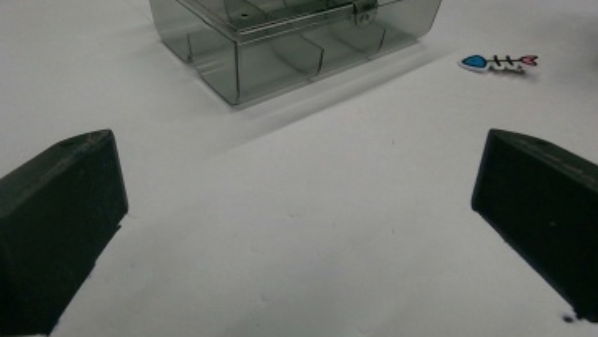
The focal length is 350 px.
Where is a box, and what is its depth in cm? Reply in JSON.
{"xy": [295, 25], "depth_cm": 19.7}
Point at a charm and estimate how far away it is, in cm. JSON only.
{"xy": [499, 60], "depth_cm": 27.5}
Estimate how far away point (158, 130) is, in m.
0.198
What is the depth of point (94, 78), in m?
0.231
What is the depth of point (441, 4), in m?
0.360
